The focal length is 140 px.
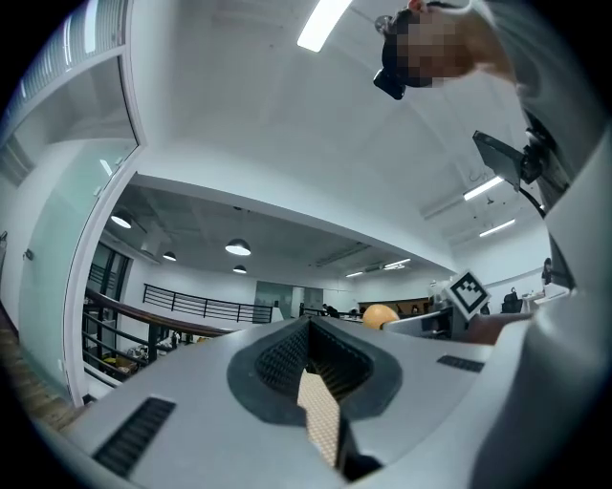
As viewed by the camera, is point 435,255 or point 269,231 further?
point 269,231

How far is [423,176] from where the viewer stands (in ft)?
8.184

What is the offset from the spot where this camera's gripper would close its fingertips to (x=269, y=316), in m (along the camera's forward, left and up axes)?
(6.357, 1.804, -3.445)

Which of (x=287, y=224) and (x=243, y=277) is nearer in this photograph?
(x=287, y=224)

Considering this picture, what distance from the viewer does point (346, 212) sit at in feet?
6.075

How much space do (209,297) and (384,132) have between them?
303.56 inches

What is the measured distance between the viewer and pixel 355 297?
7021 millimetres

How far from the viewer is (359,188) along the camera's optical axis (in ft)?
7.384

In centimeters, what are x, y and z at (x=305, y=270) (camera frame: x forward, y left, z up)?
(712.2, 3.3, -130.1)

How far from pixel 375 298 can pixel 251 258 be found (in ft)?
19.980

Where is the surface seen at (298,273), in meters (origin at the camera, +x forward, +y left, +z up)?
(6.936, 0.359, -1.410)

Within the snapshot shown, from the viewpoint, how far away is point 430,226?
3.515 meters

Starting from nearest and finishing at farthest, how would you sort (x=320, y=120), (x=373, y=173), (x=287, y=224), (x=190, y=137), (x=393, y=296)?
(x=190, y=137)
(x=320, y=120)
(x=373, y=173)
(x=287, y=224)
(x=393, y=296)

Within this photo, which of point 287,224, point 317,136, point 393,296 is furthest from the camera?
point 393,296

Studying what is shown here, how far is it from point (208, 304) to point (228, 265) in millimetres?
1909

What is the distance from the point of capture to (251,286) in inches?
246.60

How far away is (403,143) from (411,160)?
1.481 feet

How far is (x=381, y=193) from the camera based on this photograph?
257.4cm

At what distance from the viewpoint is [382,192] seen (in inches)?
103.04

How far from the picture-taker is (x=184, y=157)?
3.703 ft

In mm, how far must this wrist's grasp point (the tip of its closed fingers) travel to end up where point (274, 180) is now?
1654

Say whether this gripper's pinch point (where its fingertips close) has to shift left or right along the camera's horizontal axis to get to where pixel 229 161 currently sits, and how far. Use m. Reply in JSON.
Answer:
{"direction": "left", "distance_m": 0.854}

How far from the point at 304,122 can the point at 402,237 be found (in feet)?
8.542

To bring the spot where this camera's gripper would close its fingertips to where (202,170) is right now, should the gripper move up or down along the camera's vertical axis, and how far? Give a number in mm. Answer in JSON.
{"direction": "up", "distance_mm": 809}

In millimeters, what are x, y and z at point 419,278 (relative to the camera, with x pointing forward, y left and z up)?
(5077, -4755, -1416)

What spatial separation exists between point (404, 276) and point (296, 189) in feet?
20.691

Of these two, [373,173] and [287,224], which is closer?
[373,173]
